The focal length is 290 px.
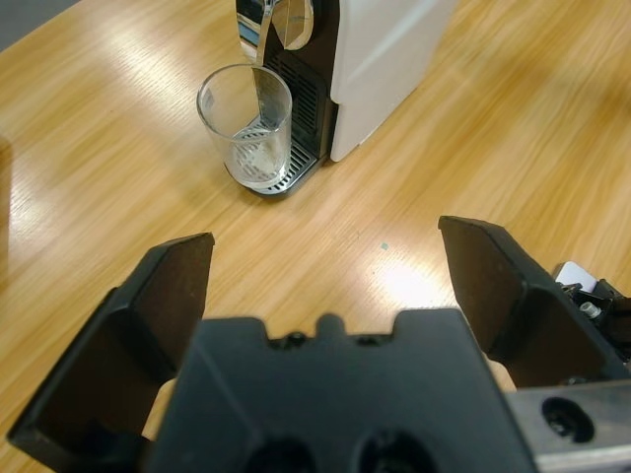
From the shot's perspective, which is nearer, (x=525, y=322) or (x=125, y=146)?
(x=525, y=322)

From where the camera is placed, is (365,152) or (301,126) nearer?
(301,126)

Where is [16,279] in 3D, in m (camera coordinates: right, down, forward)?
(-0.300, 0.024, 0.279)

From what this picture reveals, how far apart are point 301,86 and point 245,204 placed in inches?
5.22

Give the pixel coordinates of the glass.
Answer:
(245, 122)

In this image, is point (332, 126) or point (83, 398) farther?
point (332, 126)

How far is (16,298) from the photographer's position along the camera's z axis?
0.900 ft

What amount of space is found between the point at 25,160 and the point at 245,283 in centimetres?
28.2

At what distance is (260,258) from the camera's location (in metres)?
0.308

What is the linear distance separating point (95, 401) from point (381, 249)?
28.7 cm

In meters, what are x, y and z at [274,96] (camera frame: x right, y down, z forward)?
(-0.043, -0.143, 0.263)

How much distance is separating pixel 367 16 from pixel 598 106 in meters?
0.438

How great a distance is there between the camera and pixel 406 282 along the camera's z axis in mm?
316

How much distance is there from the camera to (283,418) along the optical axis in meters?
0.042

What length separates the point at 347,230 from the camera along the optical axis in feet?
1.069

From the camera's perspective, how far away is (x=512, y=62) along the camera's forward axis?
41.7cm

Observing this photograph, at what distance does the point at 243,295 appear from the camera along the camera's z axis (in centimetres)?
29.6

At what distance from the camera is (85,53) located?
14.03 inches
